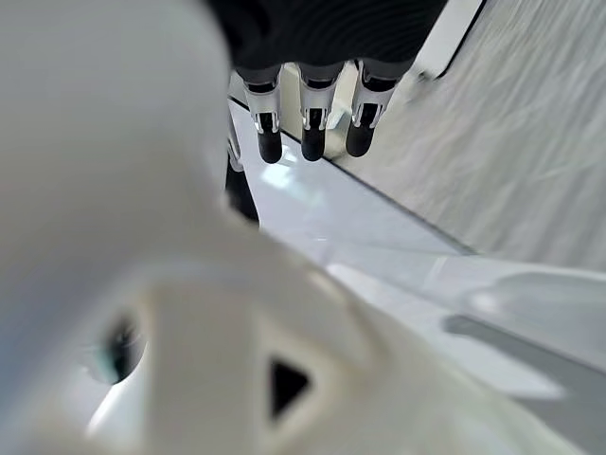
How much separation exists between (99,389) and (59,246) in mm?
113

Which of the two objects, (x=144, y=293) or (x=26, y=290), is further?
(x=144, y=293)

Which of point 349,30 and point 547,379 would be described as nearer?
point 349,30

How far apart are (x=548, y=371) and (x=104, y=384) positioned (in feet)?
0.717

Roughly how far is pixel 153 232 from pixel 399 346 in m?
0.129

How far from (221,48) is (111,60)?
3.0cm

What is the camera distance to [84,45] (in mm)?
74

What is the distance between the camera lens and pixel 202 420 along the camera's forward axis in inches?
5.71

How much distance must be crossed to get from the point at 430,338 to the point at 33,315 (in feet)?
0.587

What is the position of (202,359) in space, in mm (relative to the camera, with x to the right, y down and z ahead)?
(-45, 62, 157)

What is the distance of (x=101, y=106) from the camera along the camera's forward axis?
8.4cm

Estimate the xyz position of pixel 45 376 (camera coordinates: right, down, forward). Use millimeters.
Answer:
(-113, 64, 139)

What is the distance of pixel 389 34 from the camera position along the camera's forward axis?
0.066 m

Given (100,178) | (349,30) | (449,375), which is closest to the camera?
(349,30)

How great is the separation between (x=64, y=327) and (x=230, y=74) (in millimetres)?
122

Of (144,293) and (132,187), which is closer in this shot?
(132,187)

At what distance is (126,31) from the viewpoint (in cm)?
7.6

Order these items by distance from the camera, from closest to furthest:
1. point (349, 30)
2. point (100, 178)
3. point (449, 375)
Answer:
point (349, 30), point (100, 178), point (449, 375)

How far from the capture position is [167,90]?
3.58 inches

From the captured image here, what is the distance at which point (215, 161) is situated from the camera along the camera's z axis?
0.402ft

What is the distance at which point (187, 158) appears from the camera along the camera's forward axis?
0.369 feet

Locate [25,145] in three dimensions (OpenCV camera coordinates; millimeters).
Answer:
(-71, -26, 81)

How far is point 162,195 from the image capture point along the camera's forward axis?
115 millimetres
